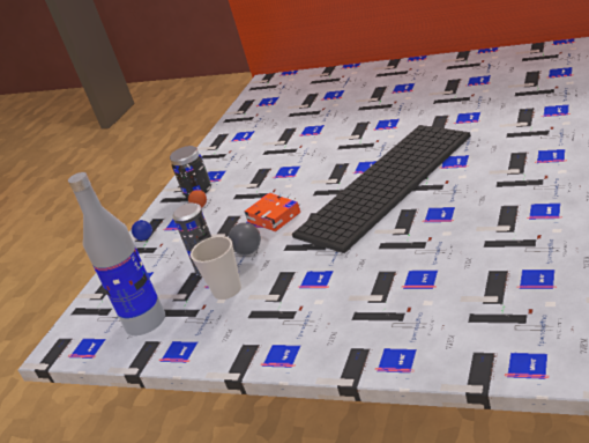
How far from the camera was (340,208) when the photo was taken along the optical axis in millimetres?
1492

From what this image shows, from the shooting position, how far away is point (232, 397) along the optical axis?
228.0 centimetres

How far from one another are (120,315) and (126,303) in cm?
3.4

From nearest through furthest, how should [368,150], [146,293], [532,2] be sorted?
[146,293]
[368,150]
[532,2]

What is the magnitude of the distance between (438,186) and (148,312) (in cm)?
59.6

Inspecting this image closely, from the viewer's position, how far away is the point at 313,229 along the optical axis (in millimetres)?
1455

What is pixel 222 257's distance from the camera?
132.1cm

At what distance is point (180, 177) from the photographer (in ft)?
5.540

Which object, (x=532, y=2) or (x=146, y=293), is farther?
(x=532, y=2)

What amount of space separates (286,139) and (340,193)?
13.68 inches

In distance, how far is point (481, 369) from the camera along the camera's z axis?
1079 millimetres

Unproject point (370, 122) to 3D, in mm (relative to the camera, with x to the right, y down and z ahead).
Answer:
(177, -232, 1805)

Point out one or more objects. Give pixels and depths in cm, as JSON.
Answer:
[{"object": "bottle", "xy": [117, 263], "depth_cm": 127.4}, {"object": "cup", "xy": [218, 268], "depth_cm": 133.0}, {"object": "ball", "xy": [245, 238], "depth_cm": 143.5}, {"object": "jar", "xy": [189, 170], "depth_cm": 167.6}]

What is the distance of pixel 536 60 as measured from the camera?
6.058 feet

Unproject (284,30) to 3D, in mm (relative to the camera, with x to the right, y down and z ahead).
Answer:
(-27, -526, 2134)

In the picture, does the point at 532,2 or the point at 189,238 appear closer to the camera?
the point at 189,238

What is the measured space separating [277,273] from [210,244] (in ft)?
0.428

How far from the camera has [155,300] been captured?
1.349m
